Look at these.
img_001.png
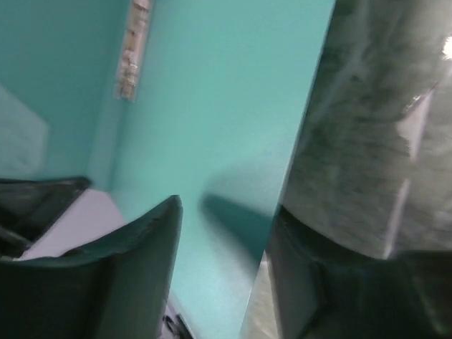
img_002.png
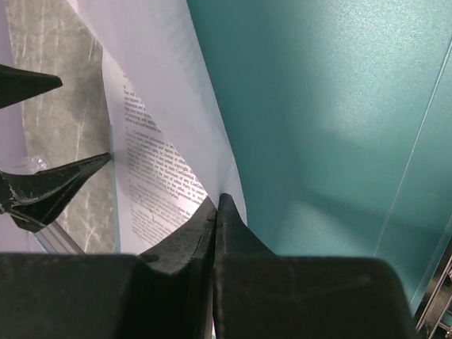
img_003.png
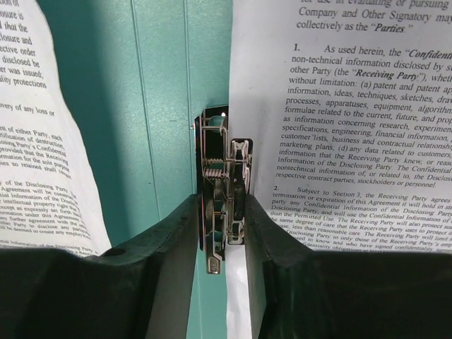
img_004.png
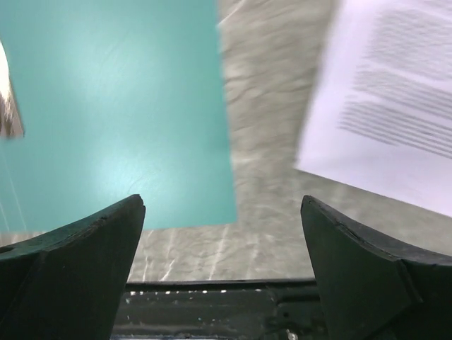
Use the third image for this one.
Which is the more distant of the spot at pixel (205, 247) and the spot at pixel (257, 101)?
The spot at pixel (205, 247).
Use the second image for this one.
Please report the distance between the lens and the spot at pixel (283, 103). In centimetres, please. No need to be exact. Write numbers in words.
Sixteen centimetres.
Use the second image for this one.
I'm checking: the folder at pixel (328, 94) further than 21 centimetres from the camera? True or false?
False.
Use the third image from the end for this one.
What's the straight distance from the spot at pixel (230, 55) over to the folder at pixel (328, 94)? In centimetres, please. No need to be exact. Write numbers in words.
Six centimetres.
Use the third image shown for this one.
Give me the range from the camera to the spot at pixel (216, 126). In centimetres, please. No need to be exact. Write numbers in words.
Twelve centimetres.
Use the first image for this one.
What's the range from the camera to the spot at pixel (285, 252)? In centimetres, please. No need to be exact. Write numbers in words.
Nine centimetres.
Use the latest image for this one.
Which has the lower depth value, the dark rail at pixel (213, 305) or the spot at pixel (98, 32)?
The spot at pixel (98, 32).
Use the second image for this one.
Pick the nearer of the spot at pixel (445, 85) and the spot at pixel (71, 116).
The spot at pixel (445, 85).
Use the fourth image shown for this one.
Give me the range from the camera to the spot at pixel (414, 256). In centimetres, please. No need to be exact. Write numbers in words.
Seven centimetres.
